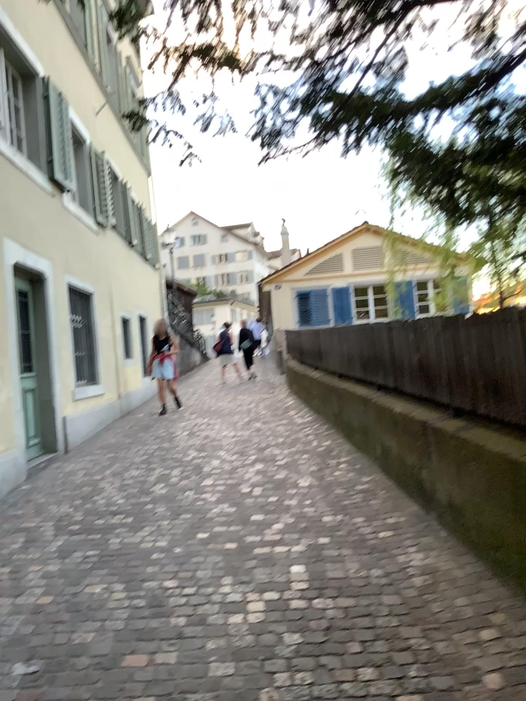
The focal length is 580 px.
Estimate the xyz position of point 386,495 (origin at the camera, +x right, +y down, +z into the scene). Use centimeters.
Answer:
(96, 118, 450)

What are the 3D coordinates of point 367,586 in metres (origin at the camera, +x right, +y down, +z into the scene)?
(0.54, 1.25, 3.00)

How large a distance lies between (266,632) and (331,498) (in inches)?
78.5

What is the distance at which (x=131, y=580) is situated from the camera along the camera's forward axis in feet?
10.5

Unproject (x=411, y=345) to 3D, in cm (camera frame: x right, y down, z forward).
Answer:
(114, 2, 446)

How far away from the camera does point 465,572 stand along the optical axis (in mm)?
3057

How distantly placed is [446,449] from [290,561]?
47.3 inches

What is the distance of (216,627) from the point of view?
8.76 ft

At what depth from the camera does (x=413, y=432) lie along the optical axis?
171 inches

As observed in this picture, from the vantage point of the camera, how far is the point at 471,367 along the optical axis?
11.1 feet

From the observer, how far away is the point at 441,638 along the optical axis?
8.18 feet

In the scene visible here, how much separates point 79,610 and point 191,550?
843 millimetres

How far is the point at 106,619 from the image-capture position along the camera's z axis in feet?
9.16

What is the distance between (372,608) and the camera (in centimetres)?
277

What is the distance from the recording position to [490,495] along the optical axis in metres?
3.00
